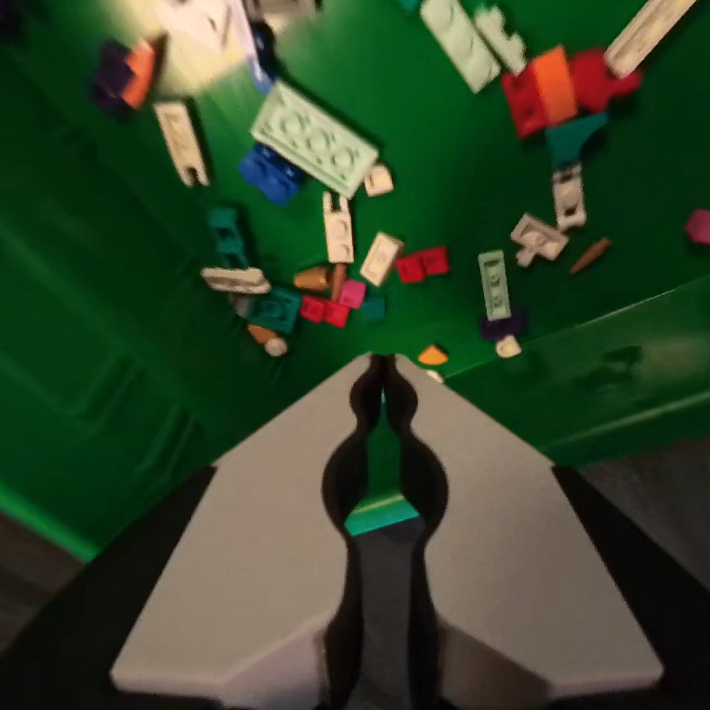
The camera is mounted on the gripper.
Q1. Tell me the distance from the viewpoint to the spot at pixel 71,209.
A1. approximately 0.168 metres

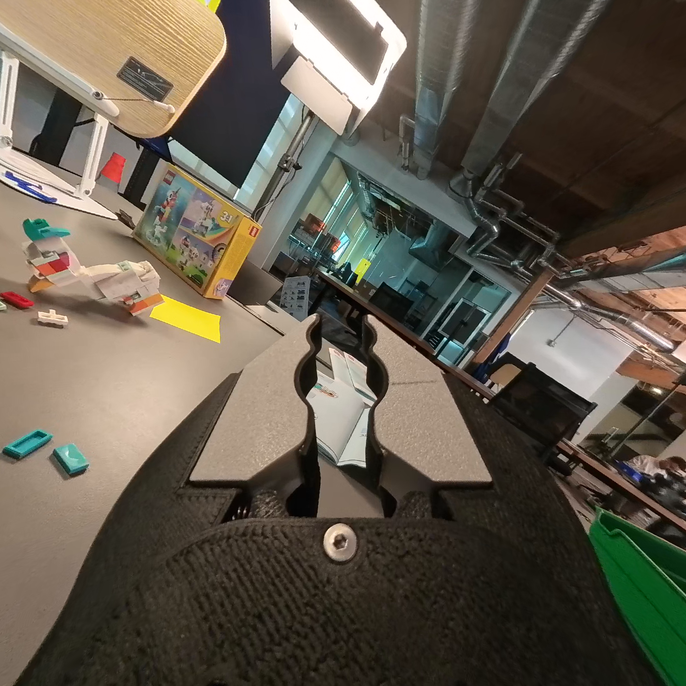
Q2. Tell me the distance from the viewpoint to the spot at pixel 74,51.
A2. approximately 0.419 metres

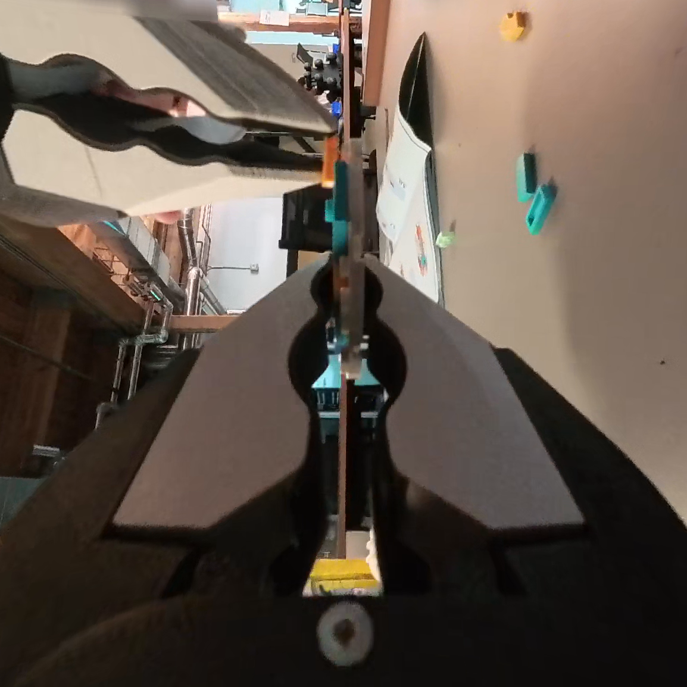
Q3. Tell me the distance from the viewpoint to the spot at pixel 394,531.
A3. approximately 0.082 metres

